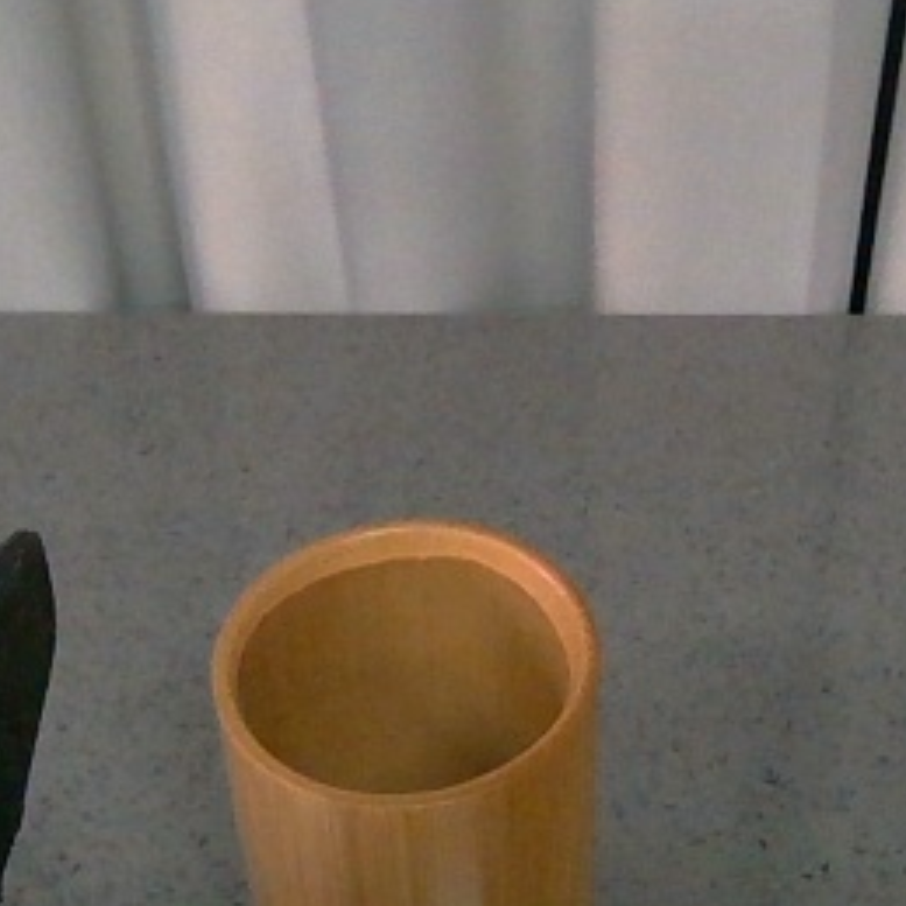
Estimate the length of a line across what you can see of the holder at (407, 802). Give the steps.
Physical size ≈ 7.7 cm
Edge pixels: (232, 802), (596, 802)
Size in the image = 596 - 232 = 364 px
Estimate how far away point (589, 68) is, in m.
0.625
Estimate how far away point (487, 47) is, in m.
0.618
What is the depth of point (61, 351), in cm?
65.6
